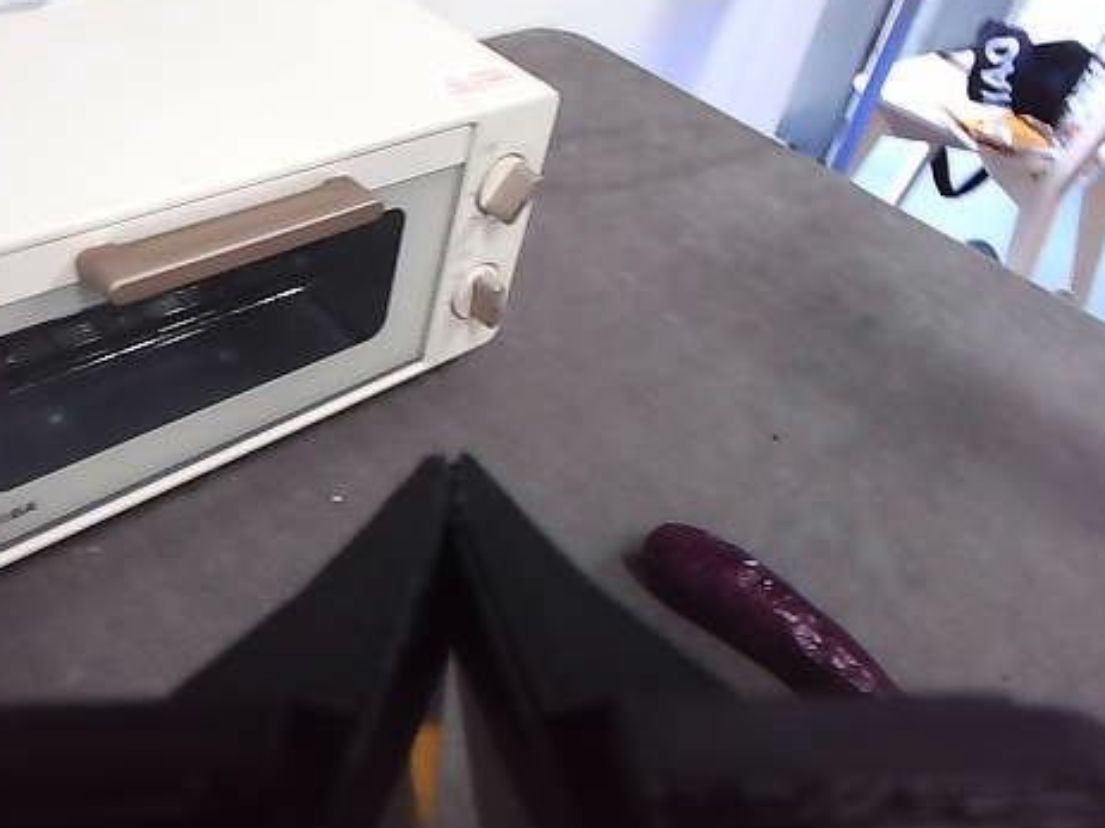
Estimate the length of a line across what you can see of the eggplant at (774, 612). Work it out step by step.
Physical size ≈ 4.1 cm
Endpoints: (746, 654), (792, 587)
Size in the image = √((792 − 746)² + (654 − 587)²) = 81 px
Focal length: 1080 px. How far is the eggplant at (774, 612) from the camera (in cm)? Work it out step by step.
Distance = focal length × physical size ÷ size in the image = 1080 × 4.1 ÷ 81 = 54.7 cm
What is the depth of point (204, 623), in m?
0.517
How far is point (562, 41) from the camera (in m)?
1.179
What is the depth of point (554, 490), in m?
0.628
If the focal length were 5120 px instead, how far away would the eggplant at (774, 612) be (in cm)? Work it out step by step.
Distance = focal length × physical size ÷ size in the image = 5120 × 4.1 ÷ 81 = 259.2 cm
